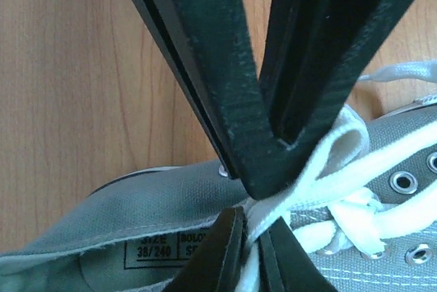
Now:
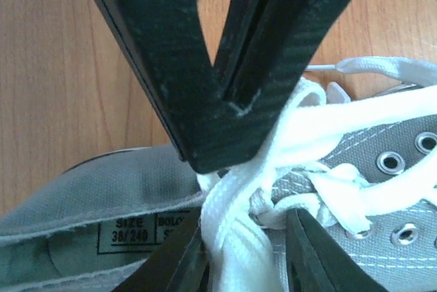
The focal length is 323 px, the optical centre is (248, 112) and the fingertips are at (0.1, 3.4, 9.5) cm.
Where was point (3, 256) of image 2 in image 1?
[42, 272]
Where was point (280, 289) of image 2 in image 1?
out of view
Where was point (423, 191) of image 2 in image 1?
[435, 213]
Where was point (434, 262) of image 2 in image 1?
out of view
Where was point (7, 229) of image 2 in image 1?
[46, 247]
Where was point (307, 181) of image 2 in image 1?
[324, 208]
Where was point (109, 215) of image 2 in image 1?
[137, 234]
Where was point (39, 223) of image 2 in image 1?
[74, 241]
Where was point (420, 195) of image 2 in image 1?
[432, 217]
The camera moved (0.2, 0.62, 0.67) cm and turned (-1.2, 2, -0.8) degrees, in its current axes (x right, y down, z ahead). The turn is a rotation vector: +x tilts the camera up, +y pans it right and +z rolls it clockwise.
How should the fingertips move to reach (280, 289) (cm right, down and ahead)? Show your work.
Match in image 1: out of view, so can't triangulate
Depth ~ 8.5 cm
Right of the camera = (x - centre x) * depth / focal length = (280 - 248) * 8.5 / 323 = 0.8 cm
Down from the camera = (y - centre y) * depth / focal length = (289 - 112) * 8.5 / 323 = 4.7 cm
Offset = (right, down, depth) - fingertips = (0.8, 4.7, 8.5) - (0.1, 3.4, 9.5) = (0.7, 1.3, -1.0) cm
Between the fingers? yes
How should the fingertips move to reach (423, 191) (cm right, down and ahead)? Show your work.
Match in image 1: (435, 213)
Lens distortion: small
Without the rotation = (435, 213) rotated by (1.2, -2, 0.8) degrees = (418, 206)
Parallax in y = 206 - 191 = 15 px
Pixels from centre = 206 - 112 = 94 px
Depth = (focal length * move down - pixels from centre * move ahead) / parallax = (323 * 0.62 - 94 * 0.67) / 15 = (200.26 - 62.98) / 15 = 137.28 / 15 = 9.2 cm
Right of the camera = (x - centre x) * depth / focal length = (423 - 248) * 9.2 / 323 = 5.0 cm
Down from the camera = (y - centre y) * depth / focal length = (191 - 112) * 9.2 / 323 = 2.3 cm
Offset = (right, down, depth) - fingertips = (5.0, 2.3, 9.2) - (0.1, 3.4, 9.5) = (4.9, -1.1, -0.3) cm
Between the fingers? maybe
